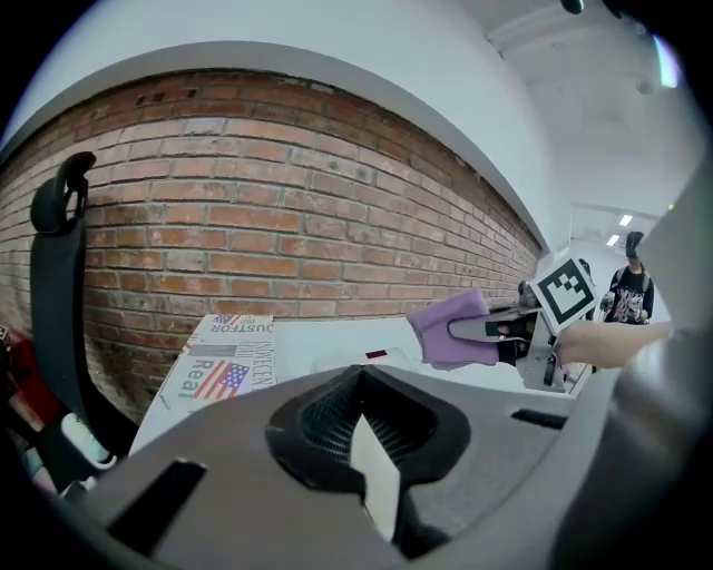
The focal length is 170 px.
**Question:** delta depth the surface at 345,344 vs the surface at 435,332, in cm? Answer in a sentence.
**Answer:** From the camera, the surface at 345,344 is more distant than the surface at 435,332 by 15.8 cm.

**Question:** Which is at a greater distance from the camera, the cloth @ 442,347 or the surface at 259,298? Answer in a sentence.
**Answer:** Comparing the cloth @ 442,347 with the surface at 259,298, the object at greater depth is the surface at 259,298.

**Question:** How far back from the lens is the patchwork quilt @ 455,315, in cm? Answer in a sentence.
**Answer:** I don't see the patchwork quilt anywhere in the frame.

